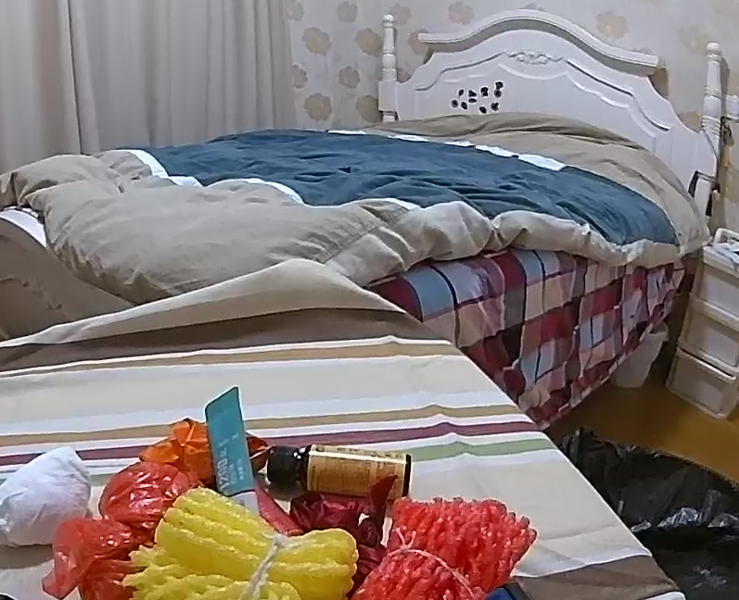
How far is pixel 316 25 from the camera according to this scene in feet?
8.712

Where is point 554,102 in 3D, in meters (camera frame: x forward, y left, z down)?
(2.189, -0.782, -0.843)

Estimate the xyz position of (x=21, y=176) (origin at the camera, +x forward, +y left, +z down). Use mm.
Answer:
(1008, 688, -296)

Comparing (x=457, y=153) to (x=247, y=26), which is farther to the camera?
(x=247, y=26)

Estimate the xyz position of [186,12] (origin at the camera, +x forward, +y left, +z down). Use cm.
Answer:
(207.9, 66.3, -123.9)

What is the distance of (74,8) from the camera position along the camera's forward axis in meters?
1.658

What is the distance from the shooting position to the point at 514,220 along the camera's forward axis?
0.809 meters

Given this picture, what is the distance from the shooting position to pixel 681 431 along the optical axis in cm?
159.2

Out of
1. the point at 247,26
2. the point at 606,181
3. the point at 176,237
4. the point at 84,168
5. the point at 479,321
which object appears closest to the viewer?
the point at 176,237

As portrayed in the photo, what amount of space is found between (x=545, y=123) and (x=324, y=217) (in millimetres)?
1729

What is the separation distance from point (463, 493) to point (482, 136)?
6.612ft

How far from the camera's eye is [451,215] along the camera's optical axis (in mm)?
712

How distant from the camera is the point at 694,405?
174.7cm

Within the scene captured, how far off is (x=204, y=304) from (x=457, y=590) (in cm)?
32.0

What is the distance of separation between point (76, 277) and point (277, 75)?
2.122m

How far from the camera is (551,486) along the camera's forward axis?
29.4 cm

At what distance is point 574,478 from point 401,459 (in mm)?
111

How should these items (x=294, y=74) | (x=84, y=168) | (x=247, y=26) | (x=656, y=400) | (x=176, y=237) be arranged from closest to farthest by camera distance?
(x=176, y=237) < (x=84, y=168) < (x=656, y=400) < (x=247, y=26) < (x=294, y=74)

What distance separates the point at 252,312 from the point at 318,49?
2.617 m

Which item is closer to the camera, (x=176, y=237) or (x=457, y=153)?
(x=176, y=237)

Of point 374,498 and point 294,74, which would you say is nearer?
point 374,498

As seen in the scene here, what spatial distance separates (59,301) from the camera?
35.47 inches

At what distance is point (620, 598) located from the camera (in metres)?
0.218
